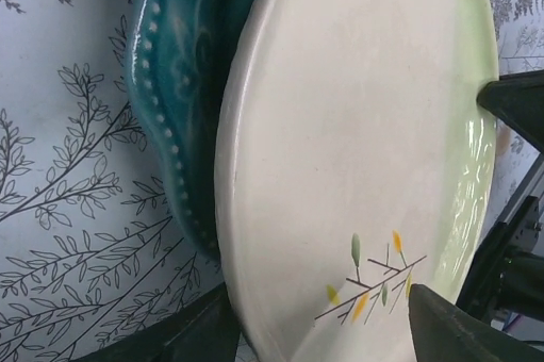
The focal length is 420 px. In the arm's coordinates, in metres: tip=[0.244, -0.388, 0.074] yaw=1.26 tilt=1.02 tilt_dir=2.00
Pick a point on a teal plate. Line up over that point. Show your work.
Teal plate: at (175, 83)
Spot straight below the gripper: (315, 288)
Offset right in the image ≈ -0.044 m
Offset up in the image ≈ 0.067 m
Image right, in the arm's axes = (cos(yaw), sin(yaw)) = (cos(1.26), sin(1.26)) = (0.306, 0.952)
Image up, in the arm's axes = (-sin(yaw), cos(yaw)) = (-0.952, 0.306)
Move = offset right · image right + offset up · image up = -0.044 · (0.306, 0.952) + 0.067 · (-0.952, 0.306) = (-0.077, -0.021) m
New position = tip + move = (0.244, -0.388) + (-0.077, -0.021) = (0.167, -0.409) m
Length of the move = √((-0.077)² + (-0.021)²) = 0.080 m
Lined up to begin with (within 0.02 m)? 0.080 ≥ 0.02, so no
